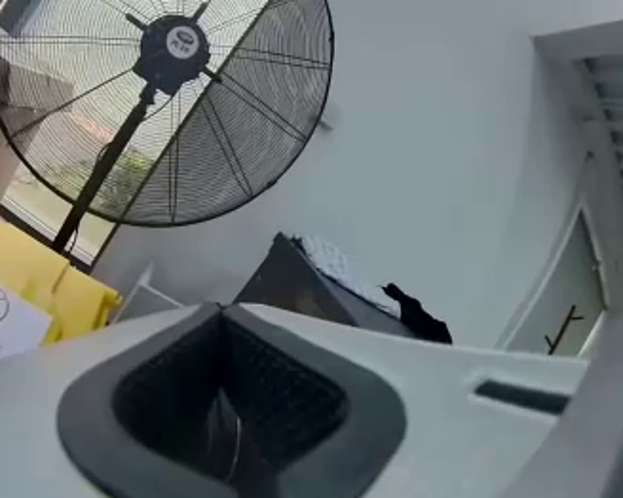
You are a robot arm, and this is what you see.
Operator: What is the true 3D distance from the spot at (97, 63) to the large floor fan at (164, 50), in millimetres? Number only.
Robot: 149
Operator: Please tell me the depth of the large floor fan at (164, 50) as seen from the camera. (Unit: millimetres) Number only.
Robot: 399
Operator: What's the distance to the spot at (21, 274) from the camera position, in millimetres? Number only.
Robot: 332
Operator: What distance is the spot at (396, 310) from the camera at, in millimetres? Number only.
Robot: 668
